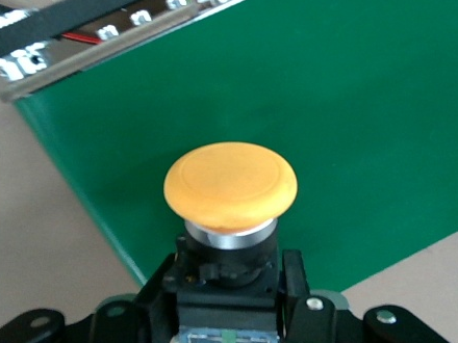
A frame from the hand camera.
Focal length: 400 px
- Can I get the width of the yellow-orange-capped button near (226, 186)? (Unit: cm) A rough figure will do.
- About 4 cm.
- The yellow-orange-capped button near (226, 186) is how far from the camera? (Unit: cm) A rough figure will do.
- About 12 cm.
